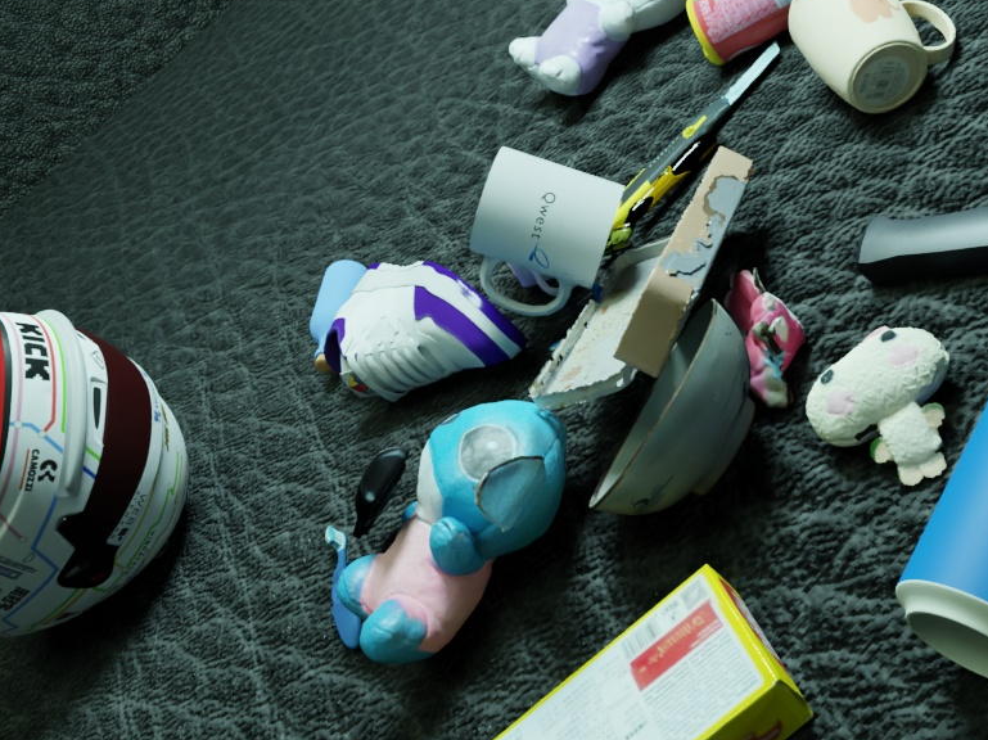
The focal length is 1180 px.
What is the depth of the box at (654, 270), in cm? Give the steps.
Edge pixels: (735, 151), (551, 410)
Physical size across the line of sight ≈ 21.9 cm
Apparent size = √((735 - 551)² + (410 - 151)²) = 318 px
Distance from the camera = focal length × physical size / apparent size = 1180 × 21.9 / 318 = 81.3 cm
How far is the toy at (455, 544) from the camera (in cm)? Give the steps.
Edge pixels: (539, 407), (371, 660)
Physical size across the line of sight ≈ 19.7 cm
Apparent size = √((539 - 371)² + (660 - 407)²) = 304 px
Distance from the camera = focal length × physical size / apparent size = 1180 × 19.7 / 304 = 76.5 cm
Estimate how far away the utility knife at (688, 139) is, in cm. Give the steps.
Edge pixels: (780, 50), (608, 237)
Physical size across the line of sight ≈ 21.7 cm
Apparent size = √((780 - 608)² + (237 - 50)²) = 254 px
Distance from the camera = focal length × physical size / apparent size = 1180 × 21.7 / 254 = 100.8 cm
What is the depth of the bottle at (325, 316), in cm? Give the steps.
Edge pixels: (352, 260), (315, 368)
Physical size across the line of sight ≈ 11.0 cm
Apparent size = √((352 - 315)² + (368 - 260)²) = 114 px
Distance from the camera = focal length × physical size / apparent size = 1180 × 11.0 / 114 = 113.9 cm
